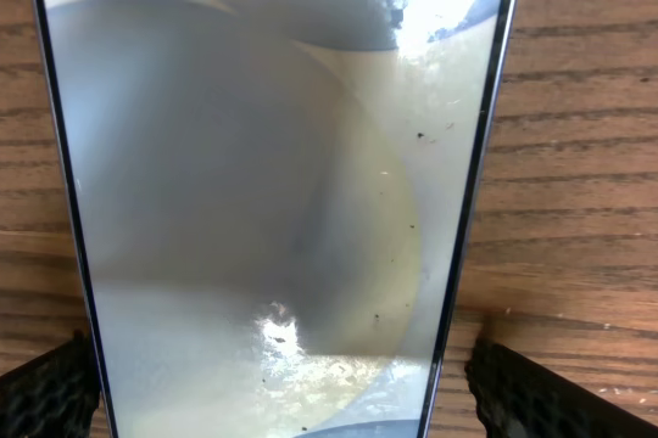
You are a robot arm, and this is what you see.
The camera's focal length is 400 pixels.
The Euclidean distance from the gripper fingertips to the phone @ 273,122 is 0.057 m.
